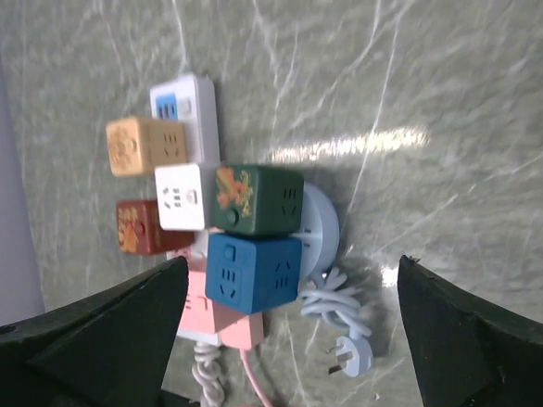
From the camera's perspective, is 'to the left of the dark-green dragon-printed cube plug' a wrong description of where the brown cube at pixel (141, 234) is?
A: yes
B: no
Answer: B
In Hebrew reading order, which of the brown cube at pixel (141, 234) or the dark-green dragon-printed cube plug would be read last?
A: the dark-green dragon-printed cube plug
B: the brown cube
Answer: B
Does the white cube socket at pixel (183, 184) appear somewhere other than right of the photo's centre?
A: yes
B: no
Answer: A
If a horizontal line sweeps up the photo from its bottom edge, which would it touch first, the dark-green dragon-printed cube plug or the glossy blue plastic cube socket at pixel (252, 273)?
A: the dark-green dragon-printed cube plug
B: the glossy blue plastic cube socket
Answer: B
After rotating the image 180 degrees, would the dark-green dragon-printed cube plug be shown higher than the glossy blue plastic cube socket at pixel (252, 273)?
A: no
B: yes
Answer: A
